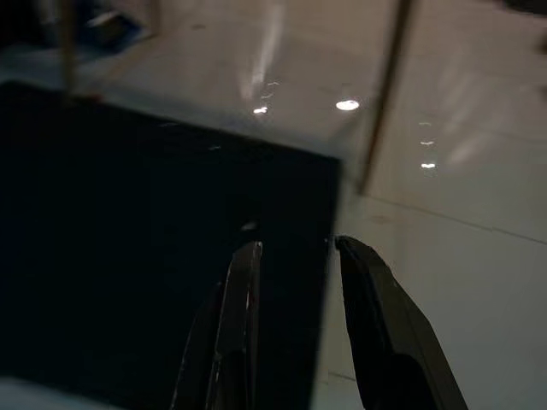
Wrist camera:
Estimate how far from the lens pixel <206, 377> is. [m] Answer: 0.064 m.
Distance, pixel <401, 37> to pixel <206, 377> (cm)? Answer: Approximately 94.9 cm.
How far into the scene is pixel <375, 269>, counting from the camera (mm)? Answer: Around 87 mm.
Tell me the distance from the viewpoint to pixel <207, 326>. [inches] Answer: That's 2.9 in.
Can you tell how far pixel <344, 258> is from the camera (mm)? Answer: That's 101 mm.
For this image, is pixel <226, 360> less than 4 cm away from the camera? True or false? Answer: False
